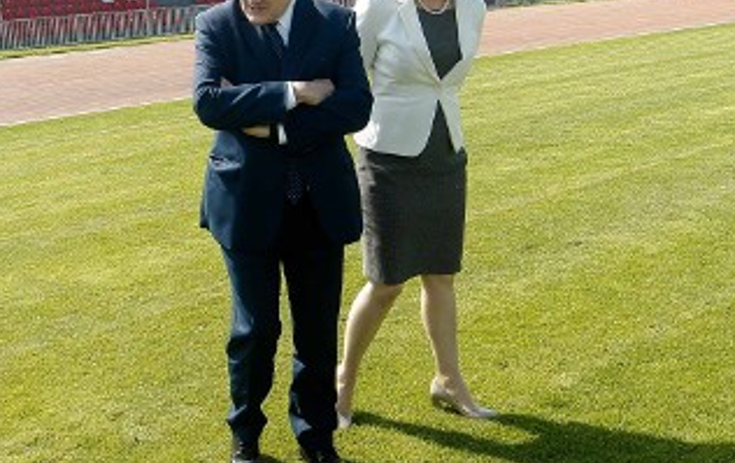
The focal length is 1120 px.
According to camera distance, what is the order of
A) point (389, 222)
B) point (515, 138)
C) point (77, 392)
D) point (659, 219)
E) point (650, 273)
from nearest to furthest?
point (389, 222)
point (77, 392)
point (650, 273)
point (659, 219)
point (515, 138)

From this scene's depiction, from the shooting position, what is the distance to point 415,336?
5.44 metres

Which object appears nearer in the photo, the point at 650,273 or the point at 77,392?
the point at 77,392

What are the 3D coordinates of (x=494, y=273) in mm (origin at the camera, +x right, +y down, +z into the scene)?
(725, 239, 6336)

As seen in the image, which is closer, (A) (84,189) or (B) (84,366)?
(B) (84,366)

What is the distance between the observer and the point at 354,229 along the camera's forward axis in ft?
12.5

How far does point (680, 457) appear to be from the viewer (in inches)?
156

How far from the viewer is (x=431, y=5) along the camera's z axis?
13.3 ft

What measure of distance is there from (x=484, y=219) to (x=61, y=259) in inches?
109

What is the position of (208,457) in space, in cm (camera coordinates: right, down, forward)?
(-59, 84, 419)

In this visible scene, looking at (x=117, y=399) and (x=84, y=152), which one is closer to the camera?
(x=117, y=399)

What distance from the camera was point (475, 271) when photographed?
21.0 feet

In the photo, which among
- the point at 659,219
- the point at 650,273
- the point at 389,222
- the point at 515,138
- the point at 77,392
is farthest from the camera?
the point at 515,138

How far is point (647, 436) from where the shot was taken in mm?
4152

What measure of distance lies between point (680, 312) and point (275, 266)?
8.07ft

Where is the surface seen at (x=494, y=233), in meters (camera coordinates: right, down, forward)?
(0.83, 0.02, 7.23)

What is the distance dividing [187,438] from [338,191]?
1259 millimetres

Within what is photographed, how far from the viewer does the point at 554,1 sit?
43114 mm

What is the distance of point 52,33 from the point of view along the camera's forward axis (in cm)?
2974

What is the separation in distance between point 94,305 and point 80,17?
25728mm

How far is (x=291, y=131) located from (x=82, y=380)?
2.04m

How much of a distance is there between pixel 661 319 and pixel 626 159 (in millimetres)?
4214

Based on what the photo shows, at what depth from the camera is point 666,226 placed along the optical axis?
23.3ft
